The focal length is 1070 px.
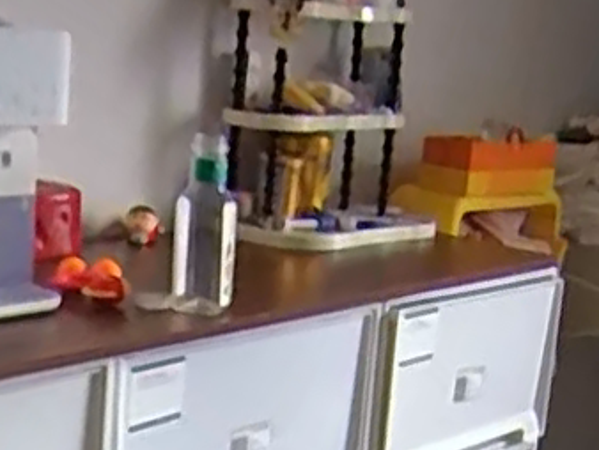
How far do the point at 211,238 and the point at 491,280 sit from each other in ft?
1.709

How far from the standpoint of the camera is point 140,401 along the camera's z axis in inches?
45.37

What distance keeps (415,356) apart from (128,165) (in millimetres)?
507

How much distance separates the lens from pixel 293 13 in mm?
1576

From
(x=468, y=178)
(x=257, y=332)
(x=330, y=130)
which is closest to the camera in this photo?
(x=257, y=332)

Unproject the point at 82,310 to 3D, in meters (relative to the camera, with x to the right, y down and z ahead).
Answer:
(-0.245, 0.097, 1.207)

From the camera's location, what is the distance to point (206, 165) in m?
1.184

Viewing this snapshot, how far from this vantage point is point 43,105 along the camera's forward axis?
1.120 meters

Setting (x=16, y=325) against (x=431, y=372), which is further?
(x=431, y=372)

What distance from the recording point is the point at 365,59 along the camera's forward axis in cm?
182.1

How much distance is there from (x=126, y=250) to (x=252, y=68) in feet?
1.208

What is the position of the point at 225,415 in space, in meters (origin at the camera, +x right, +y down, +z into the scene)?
(-0.086, 0.223, 1.253)

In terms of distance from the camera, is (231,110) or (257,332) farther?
(231,110)

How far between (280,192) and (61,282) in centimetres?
51.5

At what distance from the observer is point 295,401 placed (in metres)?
1.317

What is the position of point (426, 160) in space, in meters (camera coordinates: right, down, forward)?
(0.231, -0.118, 1.968)

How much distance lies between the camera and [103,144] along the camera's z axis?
1599 mm

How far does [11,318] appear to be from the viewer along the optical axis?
1134 millimetres

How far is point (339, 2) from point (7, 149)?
725 mm

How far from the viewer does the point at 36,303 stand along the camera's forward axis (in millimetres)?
1142

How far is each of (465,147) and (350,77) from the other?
26.5 cm

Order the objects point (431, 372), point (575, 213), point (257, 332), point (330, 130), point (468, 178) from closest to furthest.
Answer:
point (257, 332)
point (431, 372)
point (330, 130)
point (468, 178)
point (575, 213)

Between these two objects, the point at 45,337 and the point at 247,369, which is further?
the point at 247,369
